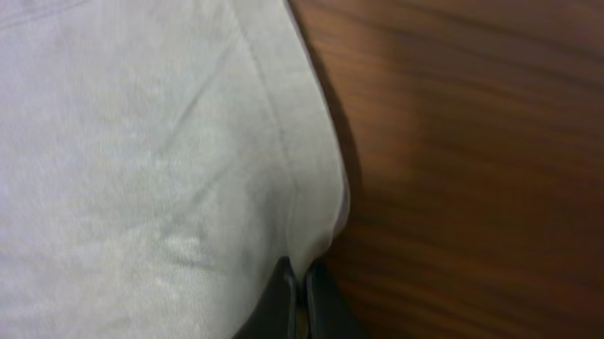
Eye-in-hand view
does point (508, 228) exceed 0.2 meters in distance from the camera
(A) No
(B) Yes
A
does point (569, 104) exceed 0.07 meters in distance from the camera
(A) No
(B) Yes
B
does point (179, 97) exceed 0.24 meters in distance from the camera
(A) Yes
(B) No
B
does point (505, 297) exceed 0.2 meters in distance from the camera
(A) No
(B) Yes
A
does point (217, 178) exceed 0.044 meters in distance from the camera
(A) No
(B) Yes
B
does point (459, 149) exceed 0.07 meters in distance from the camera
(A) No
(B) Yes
B
